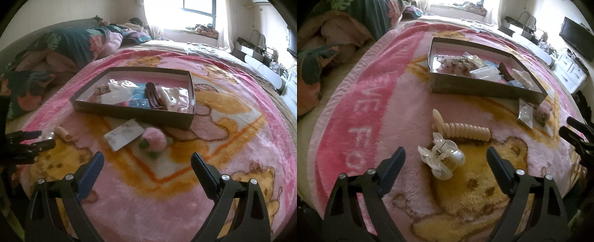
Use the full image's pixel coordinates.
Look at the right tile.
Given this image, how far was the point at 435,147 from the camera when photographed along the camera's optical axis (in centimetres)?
10.9

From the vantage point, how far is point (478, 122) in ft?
0.538

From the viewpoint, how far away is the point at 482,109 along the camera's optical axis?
18.2cm

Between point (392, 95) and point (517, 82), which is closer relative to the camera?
point (392, 95)

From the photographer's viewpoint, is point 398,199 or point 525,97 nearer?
point 398,199

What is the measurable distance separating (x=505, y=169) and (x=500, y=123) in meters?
0.108

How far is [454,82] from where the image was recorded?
0.175 m

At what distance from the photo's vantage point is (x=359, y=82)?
0.186 meters

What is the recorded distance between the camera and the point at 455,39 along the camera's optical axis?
30.0 centimetres

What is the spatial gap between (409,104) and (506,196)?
0.184 metres

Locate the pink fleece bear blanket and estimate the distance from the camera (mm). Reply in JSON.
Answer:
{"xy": [375, 104], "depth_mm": 157}

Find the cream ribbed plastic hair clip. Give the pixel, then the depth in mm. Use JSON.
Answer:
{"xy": [464, 130], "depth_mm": 135}

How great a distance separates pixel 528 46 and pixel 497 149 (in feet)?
7.345

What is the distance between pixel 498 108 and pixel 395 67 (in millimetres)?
236

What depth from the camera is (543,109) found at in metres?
0.228

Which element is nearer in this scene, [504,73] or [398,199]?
[398,199]

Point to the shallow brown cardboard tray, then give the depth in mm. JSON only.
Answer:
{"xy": [484, 89], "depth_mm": 188}

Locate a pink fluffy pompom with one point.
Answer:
(543, 114)

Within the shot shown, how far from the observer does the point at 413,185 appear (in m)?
0.103

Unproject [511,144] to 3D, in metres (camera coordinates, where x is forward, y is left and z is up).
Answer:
(0.148, -0.100, -0.038)

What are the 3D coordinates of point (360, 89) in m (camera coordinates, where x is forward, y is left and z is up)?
(0.174, 0.168, 0.057)

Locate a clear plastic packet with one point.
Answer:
(526, 115)
